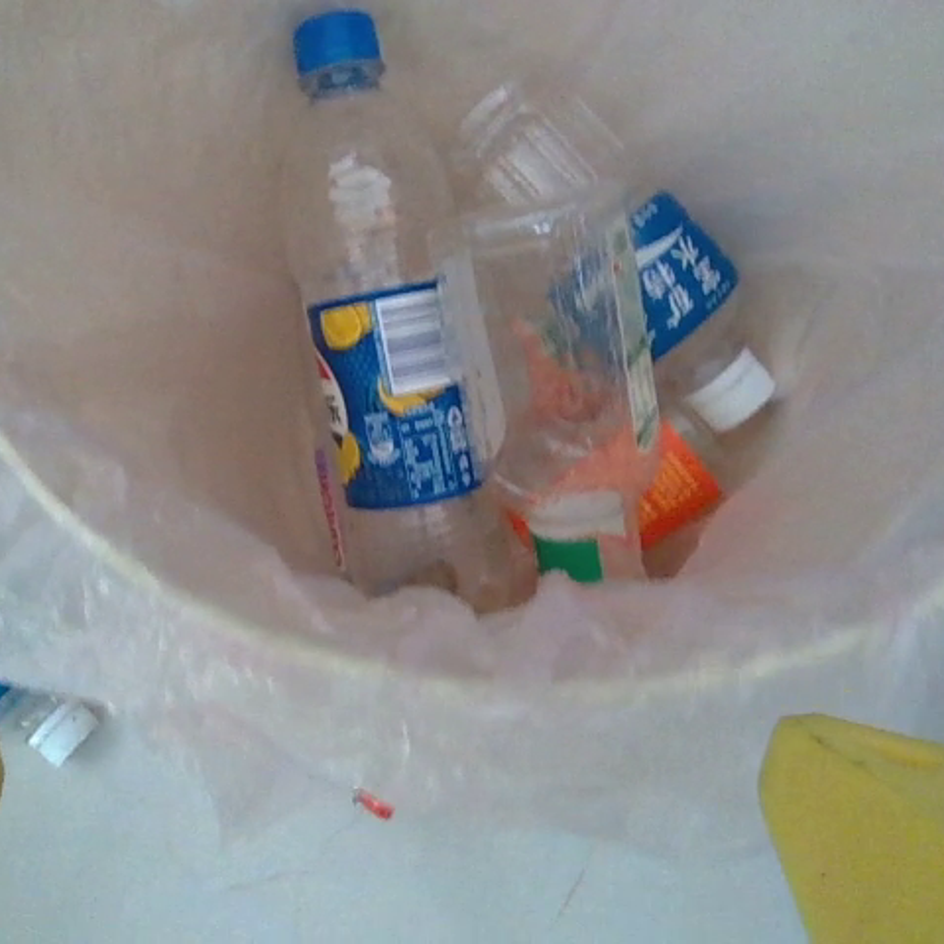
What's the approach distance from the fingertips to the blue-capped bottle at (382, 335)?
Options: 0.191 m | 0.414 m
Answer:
0.191 m
